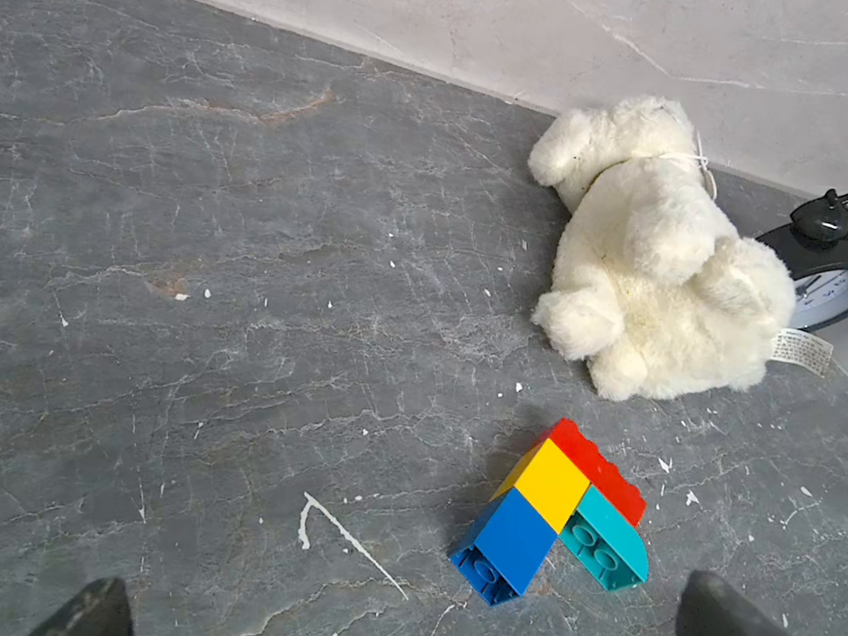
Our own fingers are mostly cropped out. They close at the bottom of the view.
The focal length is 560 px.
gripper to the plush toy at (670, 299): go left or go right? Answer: right
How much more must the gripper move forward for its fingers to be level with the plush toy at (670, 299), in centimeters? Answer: 26.2
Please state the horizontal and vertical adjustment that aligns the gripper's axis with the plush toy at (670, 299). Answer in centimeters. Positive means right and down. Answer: [17.3, 7.8]
